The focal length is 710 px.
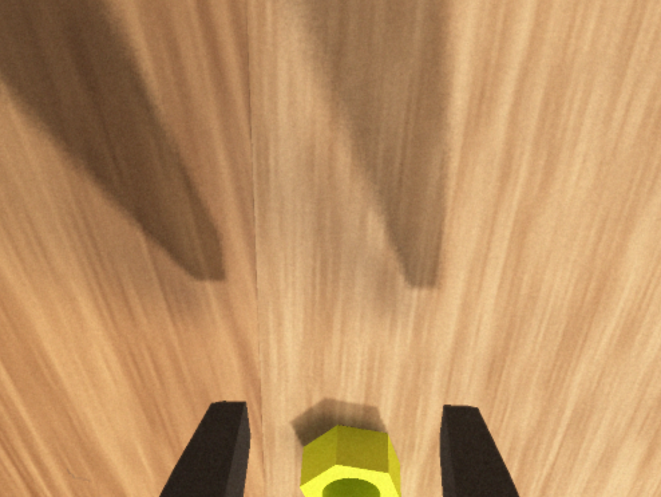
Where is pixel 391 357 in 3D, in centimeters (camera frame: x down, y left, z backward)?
(2.1, -1.2, -14.1)

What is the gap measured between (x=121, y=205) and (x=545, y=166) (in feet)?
0.230

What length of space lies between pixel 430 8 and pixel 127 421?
0.109 metres

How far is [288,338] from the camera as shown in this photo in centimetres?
13.9

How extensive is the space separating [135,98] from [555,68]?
63 mm

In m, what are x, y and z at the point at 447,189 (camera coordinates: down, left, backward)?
(-0.010, -0.019, -0.116)

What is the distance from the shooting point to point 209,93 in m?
0.108

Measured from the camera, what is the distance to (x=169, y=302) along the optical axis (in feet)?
0.442

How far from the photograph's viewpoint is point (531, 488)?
0.544 feet

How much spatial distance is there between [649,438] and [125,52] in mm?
130

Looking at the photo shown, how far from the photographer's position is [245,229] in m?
0.123

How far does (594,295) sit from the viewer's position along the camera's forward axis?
129 mm

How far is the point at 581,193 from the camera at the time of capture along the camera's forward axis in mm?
115

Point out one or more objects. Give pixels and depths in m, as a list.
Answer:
- nut (351,461): 0.147 m

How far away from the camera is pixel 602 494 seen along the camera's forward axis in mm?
167
